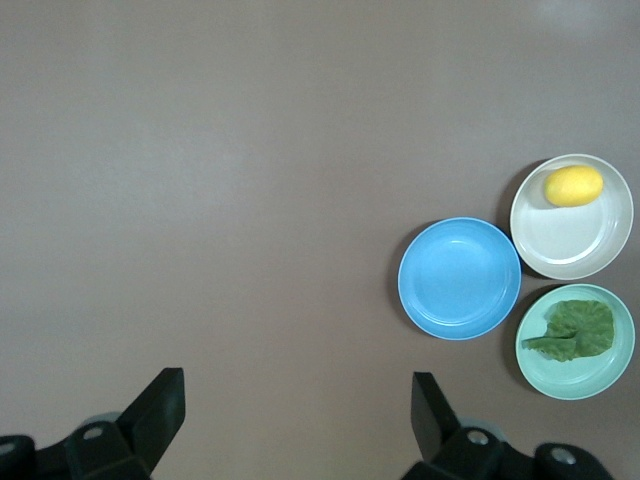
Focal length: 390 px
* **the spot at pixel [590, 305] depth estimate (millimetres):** 611
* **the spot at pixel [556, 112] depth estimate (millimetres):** 606
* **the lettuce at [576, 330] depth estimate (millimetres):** 612
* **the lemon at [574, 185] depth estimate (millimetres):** 555
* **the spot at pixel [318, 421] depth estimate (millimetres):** 653
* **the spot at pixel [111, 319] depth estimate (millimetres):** 627
